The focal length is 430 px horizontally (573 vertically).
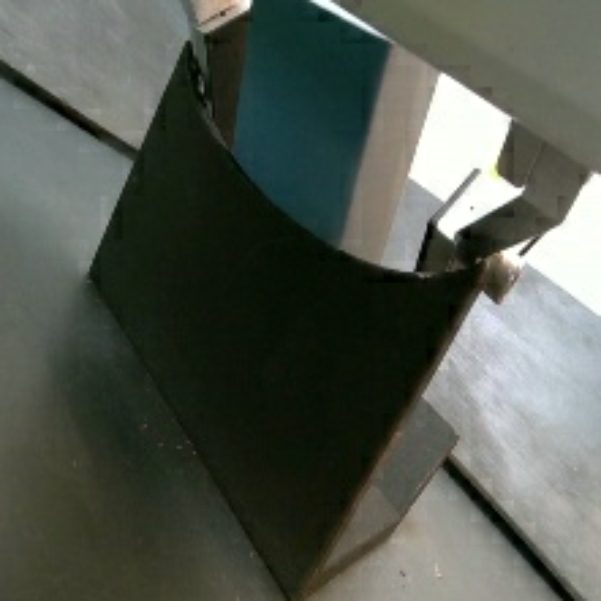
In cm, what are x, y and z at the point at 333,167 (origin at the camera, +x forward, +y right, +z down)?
(11.3, 0.9, -2.6)

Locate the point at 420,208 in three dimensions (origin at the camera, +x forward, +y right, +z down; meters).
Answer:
(0.454, 0.126, -0.073)

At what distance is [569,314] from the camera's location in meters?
0.382

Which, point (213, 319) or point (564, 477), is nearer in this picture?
point (213, 319)

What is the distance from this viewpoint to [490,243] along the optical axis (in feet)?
0.317

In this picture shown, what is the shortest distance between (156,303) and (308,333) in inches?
2.32

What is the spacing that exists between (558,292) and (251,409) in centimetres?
37.7

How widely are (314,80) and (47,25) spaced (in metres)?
0.304

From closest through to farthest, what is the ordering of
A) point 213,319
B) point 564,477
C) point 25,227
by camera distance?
point 213,319 → point 25,227 → point 564,477

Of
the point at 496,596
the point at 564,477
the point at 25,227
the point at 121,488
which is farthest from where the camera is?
the point at 564,477

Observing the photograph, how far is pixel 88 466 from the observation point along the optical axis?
0.300 feet

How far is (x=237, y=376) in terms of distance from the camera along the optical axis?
120mm

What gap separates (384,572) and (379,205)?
91 mm

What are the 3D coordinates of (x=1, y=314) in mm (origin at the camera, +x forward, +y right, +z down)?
(109, -79, 3)

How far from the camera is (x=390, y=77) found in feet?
0.334

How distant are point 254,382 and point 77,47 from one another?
32.3 centimetres

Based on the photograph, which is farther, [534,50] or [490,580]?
[490,580]

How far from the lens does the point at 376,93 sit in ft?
0.334

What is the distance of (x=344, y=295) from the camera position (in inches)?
4.20

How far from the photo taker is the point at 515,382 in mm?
336

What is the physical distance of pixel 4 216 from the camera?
0.149m

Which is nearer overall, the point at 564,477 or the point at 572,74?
the point at 572,74
